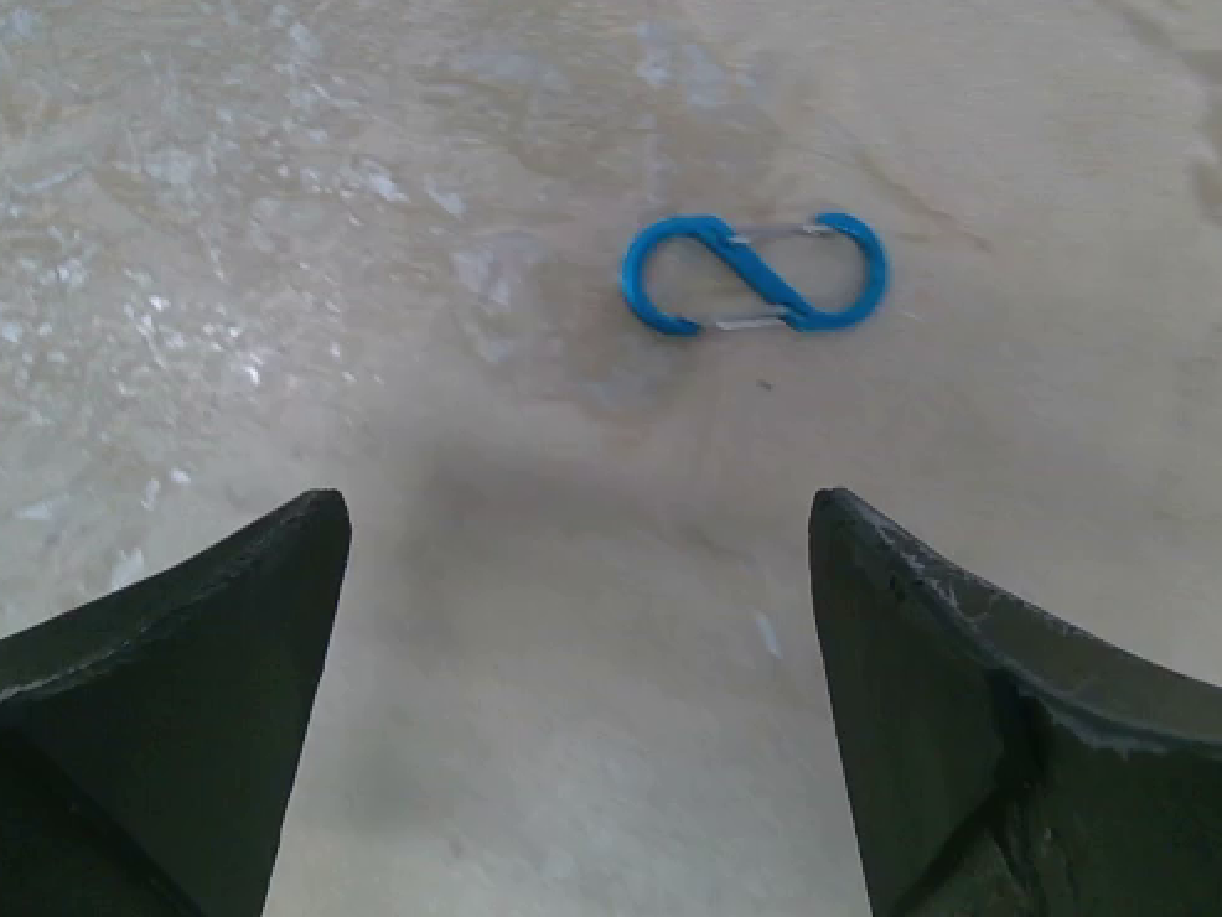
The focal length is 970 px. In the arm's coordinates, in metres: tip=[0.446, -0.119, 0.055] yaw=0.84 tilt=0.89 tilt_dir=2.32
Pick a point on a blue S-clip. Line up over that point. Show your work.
Blue S-clip: at (754, 273)
Where the gripper would land: (562, 491)
Offset right in the image ≈ 0.036 m
Offset up in the image ≈ 0.041 m
Image right, in the arm's axes = (cos(yaw), sin(yaw)) = (cos(0.84), sin(0.84)) = (0.667, 0.745)
Image up, in the arm's axes = (-sin(yaw), cos(yaw)) = (-0.745, 0.667)
Move = offset right × image right + offset up × image up = 0.036 × (0.667, 0.745) + 0.041 × (-0.745, 0.667) = (-0.007, 0.054) m
Goal = tip + move = (0.446, -0.119) + (-0.007, 0.054) = (0.439, -0.065) m
Length of the move = √((-0.007)² + 0.054²) = 0.054 m
Lined up already (within 0.02 m)? 0.054 ≥ 0.02, so no
